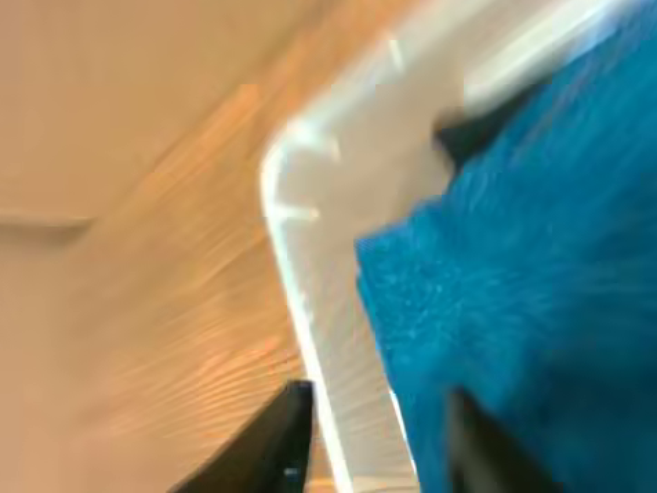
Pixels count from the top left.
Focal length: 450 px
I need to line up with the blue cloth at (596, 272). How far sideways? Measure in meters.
0.057 m to the right
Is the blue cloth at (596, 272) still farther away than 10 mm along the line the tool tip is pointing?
yes
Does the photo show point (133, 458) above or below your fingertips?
below
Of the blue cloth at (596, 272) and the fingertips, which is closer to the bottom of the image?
the fingertips
